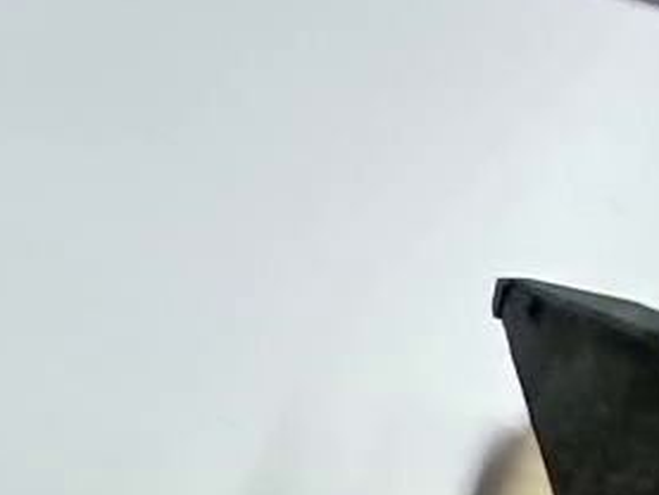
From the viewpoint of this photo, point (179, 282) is 21.3 centimetres away.
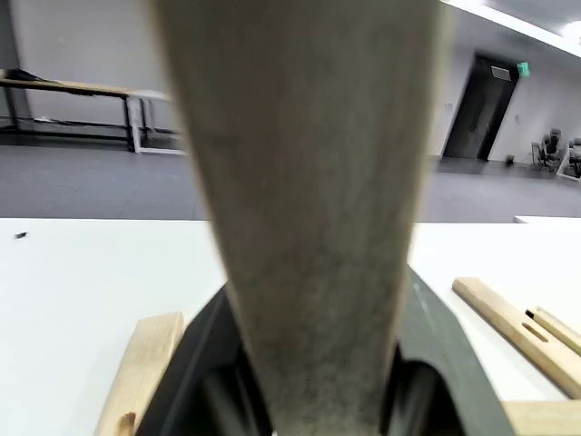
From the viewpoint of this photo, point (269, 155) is 4.3 centimetres away.
